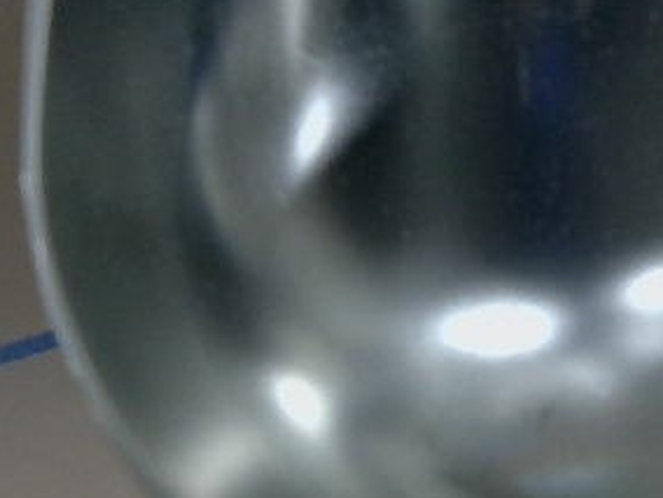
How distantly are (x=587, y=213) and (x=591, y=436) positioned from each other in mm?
23

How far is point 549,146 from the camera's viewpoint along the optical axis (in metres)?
0.109

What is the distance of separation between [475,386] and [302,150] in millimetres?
32

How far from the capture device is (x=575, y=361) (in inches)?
4.20

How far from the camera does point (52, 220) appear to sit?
0.406 feet

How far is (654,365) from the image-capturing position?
4.13 inches

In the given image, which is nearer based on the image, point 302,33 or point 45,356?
point 302,33

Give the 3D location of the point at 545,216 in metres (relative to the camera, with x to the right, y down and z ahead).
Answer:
(0.022, -0.003, 0.110)

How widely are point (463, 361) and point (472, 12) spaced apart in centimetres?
3.6

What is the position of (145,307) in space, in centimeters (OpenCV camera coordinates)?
(-2.0, 0.6, 11.9)

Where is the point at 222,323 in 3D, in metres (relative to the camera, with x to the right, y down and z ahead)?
(-0.011, 0.008, 0.117)

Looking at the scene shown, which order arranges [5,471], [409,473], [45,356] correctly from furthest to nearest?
[5,471] > [45,356] > [409,473]

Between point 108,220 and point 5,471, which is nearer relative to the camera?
point 108,220

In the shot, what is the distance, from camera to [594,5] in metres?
0.110

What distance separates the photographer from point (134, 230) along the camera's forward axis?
0.396 ft

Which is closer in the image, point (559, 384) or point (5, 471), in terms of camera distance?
point (559, 384)

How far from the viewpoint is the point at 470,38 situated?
11.1 centimetres

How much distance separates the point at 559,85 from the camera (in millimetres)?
109

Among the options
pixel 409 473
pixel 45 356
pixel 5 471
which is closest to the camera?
pixel 409 473

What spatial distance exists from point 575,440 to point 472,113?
0.035 meters

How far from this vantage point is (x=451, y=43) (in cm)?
11.2

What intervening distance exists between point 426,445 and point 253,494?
1.8 centimetres
